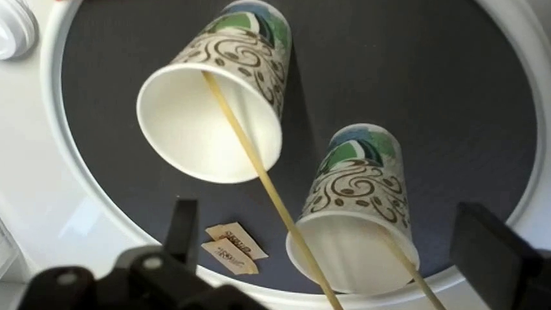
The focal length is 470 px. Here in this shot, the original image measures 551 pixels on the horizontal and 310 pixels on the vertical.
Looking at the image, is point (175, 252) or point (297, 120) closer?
point (175, 252)

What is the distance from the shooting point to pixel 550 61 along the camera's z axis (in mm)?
325

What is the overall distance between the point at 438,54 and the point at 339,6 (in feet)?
0.25

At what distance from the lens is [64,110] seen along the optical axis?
1.495 ft

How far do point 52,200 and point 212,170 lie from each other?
40.3 centimetres

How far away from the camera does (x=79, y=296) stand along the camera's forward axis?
9.7 cm

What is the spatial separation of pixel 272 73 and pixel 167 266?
18.3 centimetres

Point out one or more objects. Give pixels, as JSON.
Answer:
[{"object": "thin wooden chopstick", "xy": [267, 185]}]

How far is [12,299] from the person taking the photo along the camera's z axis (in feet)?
2.50

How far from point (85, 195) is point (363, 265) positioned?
1.200 feet

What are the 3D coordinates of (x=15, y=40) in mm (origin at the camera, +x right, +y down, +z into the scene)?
(-234, -103, 411)

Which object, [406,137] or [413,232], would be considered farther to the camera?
[413,232]

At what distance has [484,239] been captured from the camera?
0.14 m

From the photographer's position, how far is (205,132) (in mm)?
274

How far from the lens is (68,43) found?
0.40 meters

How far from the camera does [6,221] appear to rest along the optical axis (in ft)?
2.15

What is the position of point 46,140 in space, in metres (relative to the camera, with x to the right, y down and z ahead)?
(-0.258, -0.017, 0.515)

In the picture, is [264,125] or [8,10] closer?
[264,125]
